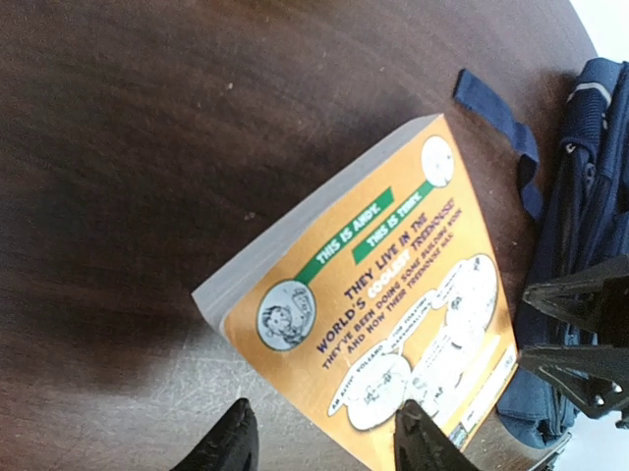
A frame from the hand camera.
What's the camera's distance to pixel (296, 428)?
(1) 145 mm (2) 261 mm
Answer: 1
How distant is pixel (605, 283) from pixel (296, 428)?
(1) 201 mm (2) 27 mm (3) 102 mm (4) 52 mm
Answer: 1
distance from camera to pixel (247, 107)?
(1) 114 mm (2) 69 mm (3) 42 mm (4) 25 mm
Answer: 1
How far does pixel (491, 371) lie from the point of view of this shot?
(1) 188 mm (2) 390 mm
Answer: 1
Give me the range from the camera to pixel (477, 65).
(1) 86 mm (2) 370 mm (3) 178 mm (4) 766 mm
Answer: 3
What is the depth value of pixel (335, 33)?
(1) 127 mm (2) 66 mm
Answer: 1
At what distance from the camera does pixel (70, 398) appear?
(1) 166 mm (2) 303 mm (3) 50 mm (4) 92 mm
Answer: 4
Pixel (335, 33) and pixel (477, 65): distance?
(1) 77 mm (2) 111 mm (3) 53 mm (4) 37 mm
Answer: 2
